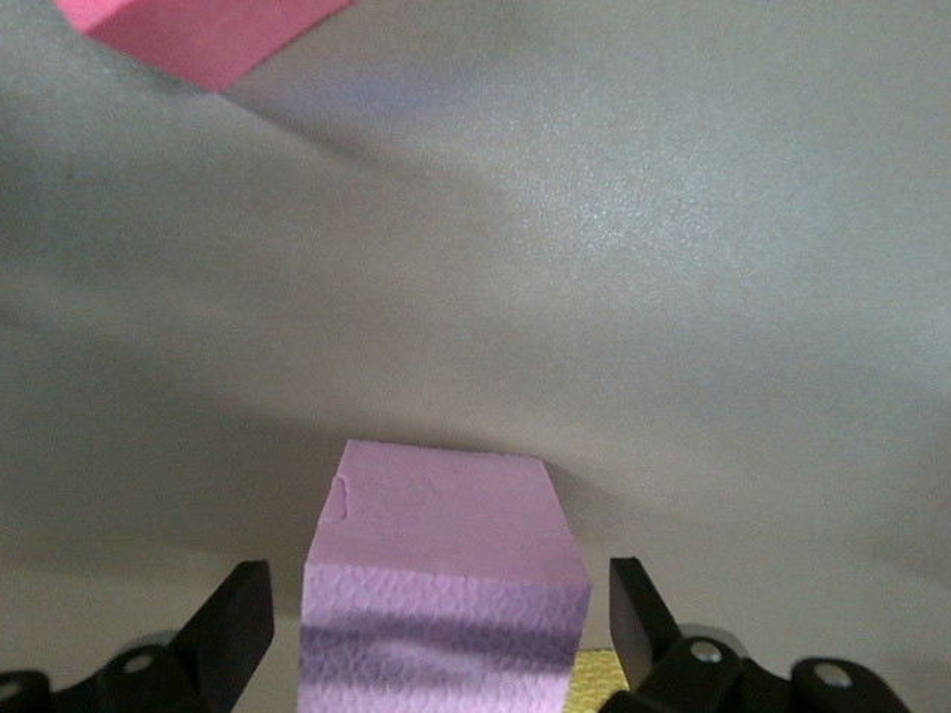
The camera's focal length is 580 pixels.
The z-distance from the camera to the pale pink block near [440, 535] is 5.1in.
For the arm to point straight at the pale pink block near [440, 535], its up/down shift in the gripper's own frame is 0.9in up.
